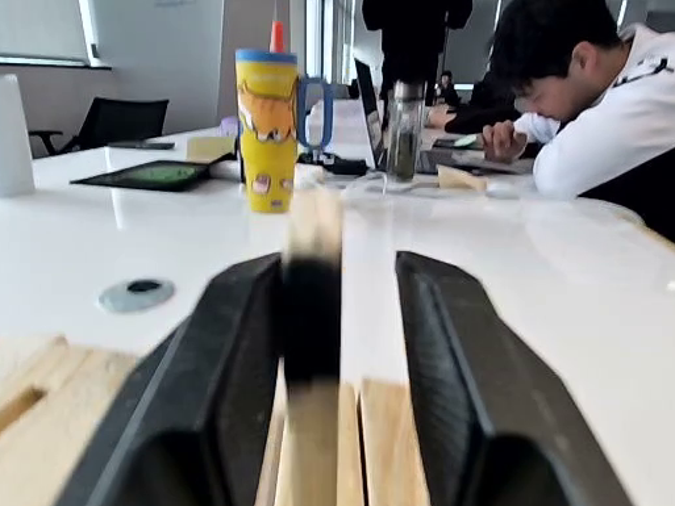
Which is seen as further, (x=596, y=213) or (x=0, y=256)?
(x=596, y=213)

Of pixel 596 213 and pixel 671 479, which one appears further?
pixel 596 213

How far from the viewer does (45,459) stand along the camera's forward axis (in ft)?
0.528

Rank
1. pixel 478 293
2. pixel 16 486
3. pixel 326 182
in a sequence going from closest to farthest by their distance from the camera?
pixel 478 293
pixel 16 486
pixel 326 182

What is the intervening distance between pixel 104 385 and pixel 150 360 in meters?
0.170

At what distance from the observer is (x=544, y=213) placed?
0.633 metres

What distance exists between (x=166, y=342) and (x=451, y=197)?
68.8cm

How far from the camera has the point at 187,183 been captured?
720 millimetres

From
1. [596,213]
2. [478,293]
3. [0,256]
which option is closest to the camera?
[478,293]

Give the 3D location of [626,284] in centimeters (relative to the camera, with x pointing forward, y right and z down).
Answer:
(39.0, 27.9, 3.0)

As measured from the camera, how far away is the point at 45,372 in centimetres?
20.8

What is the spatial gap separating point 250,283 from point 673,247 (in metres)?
0.598

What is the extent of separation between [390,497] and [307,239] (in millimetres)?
120

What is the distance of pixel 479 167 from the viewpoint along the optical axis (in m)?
0.928

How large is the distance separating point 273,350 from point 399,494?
0.105 meters

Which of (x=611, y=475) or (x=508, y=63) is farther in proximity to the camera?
(x=508, y=63)

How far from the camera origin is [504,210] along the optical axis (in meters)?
0.635

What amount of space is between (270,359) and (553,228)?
57.1cm

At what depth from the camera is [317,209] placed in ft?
0.286

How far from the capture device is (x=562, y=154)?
0.701m

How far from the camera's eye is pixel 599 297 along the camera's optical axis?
36.4 centimetres

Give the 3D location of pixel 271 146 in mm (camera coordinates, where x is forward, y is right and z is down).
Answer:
(549, -91, -147)

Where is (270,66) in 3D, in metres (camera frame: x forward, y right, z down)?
(0.510, -0.086, -0.240)
